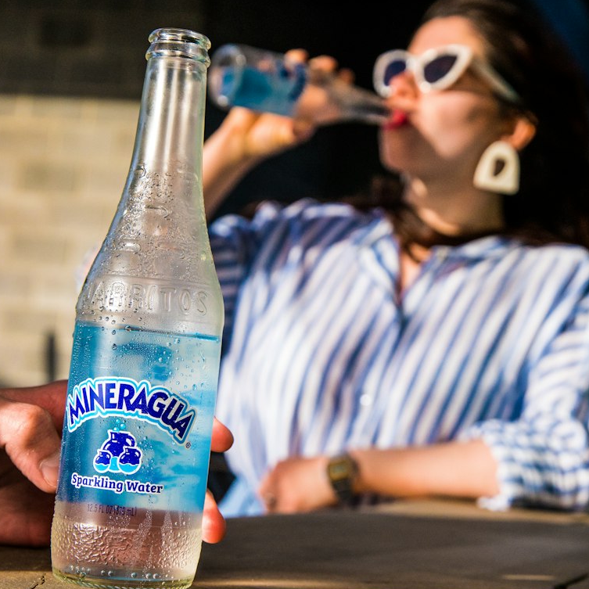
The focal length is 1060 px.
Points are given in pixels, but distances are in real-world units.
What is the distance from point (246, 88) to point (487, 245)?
562mm

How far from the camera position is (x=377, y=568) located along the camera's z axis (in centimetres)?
99

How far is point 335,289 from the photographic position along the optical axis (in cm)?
209

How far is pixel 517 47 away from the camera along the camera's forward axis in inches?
87.1

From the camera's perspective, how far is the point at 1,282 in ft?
16.8

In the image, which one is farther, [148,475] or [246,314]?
[246,314]

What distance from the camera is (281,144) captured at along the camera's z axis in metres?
2.11

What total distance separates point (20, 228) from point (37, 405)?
4489 mm

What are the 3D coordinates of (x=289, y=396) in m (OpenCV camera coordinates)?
(-0.01, 0.19, 1.97)

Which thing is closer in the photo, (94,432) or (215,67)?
(94,432)

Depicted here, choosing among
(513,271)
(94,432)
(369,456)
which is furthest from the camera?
(513,271)

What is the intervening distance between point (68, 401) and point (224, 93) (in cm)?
137

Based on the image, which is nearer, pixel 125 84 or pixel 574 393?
pixel 574 393

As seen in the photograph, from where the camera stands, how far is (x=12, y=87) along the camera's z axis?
522 centimetres

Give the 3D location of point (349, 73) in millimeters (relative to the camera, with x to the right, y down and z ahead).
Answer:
(114, -459, 2195)

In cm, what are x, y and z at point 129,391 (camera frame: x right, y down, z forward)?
(-11, 7, 73)

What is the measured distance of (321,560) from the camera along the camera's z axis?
3.29ft

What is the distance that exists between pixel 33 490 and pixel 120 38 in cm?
439

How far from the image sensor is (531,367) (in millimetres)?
1940

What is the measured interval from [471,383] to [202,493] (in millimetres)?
1228

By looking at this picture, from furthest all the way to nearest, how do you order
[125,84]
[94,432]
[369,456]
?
[125,84]
[369,456]
[94,432]

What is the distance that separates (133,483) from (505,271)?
1.42m

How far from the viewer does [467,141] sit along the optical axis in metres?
2.10
